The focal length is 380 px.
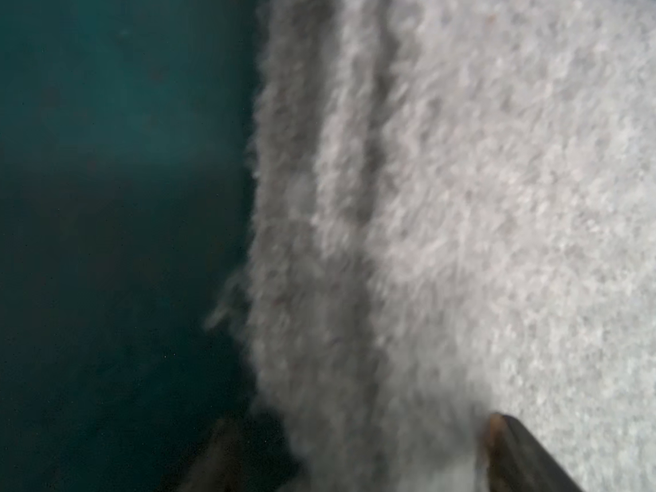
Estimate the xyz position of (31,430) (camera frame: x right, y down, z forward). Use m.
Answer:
(-0.058, 0.034, 0.085)

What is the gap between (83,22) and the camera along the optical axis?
0.265ft

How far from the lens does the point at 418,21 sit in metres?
0.071

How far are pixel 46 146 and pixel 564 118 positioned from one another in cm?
11.3

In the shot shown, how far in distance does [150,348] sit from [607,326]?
12.8 cm

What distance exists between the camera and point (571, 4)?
0.288 feet

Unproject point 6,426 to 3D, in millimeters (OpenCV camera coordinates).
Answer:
(-62, 32, 84)

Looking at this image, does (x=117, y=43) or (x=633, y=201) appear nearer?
(x=117, y=43)

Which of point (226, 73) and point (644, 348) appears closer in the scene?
point (226, 73)

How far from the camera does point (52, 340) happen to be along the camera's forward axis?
0.278 ft

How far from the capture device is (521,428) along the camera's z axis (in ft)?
0.278

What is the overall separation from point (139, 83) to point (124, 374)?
0.193 ft

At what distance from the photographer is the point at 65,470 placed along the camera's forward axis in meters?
0.088

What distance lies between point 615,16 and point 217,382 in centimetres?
14.2

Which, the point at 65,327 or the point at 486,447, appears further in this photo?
the point at 486,447

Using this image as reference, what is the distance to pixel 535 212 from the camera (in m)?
0.089

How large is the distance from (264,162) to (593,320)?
10.4 cm

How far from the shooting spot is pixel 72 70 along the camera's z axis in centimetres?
8.1

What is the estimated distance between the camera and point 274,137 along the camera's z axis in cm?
9.3

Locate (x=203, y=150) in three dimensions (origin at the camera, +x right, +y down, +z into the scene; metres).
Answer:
(-0.028, -0.021, 0.091)

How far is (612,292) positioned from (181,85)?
131 millimetres

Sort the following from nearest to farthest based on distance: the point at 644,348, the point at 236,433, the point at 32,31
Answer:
1. the point at 32,31
2. the point at 236,433
3. the point at 644,348

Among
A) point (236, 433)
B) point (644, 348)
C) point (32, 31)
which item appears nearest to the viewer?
point (32, 31)
